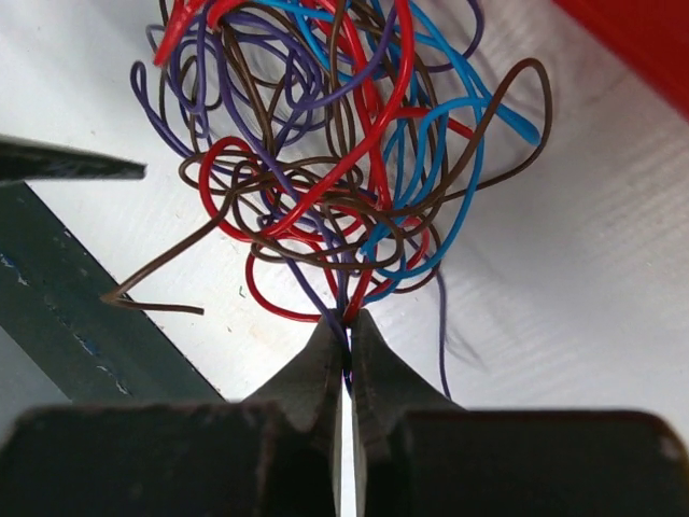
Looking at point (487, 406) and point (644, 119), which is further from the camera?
point (487, 406)

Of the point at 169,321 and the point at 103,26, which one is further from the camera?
the point at 169,321

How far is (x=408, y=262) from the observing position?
162 millimetres

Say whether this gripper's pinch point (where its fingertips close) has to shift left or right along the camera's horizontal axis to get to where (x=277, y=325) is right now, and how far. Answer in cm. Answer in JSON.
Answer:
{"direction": "left", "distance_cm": 3.2}

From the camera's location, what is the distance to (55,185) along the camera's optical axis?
24.2 cm

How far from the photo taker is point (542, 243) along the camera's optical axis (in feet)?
0.486

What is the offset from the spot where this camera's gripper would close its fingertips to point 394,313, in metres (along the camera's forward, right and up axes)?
(0.034, 0.018, -0.003)

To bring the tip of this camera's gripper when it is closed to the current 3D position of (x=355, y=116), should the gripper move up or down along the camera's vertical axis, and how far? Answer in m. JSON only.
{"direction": "up", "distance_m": 0.065}

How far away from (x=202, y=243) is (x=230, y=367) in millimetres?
68

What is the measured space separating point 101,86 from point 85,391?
21.1 centimetres

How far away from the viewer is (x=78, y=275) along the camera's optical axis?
0.266 m

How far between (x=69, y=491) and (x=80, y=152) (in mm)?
125

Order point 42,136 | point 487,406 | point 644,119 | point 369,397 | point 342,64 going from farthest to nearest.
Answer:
point 42,136
point 487,406
point 342,64
point 644,119
point 369,397

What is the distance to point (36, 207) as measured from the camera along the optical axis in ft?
0.848

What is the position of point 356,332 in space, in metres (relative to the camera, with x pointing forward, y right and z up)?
(0.118, 0.003, -0.019)

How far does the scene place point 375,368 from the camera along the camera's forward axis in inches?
3.67

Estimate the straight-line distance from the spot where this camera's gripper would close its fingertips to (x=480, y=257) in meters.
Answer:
0.050

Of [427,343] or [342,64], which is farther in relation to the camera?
[427,343]

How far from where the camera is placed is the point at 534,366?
6.54 inches

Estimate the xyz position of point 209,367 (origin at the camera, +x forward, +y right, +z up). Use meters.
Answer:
(0.247, -0.071, -0.058)

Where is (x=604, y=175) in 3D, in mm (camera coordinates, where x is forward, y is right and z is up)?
(133, 76, 24)

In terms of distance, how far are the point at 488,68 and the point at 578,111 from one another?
2.9cm

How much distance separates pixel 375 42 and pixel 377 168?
3.9cm

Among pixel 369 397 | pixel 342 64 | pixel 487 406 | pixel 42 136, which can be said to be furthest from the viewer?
pixel 42 136

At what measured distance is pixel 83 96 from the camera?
0.209m

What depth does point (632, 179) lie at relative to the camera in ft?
0.428

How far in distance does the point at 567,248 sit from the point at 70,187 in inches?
9.14
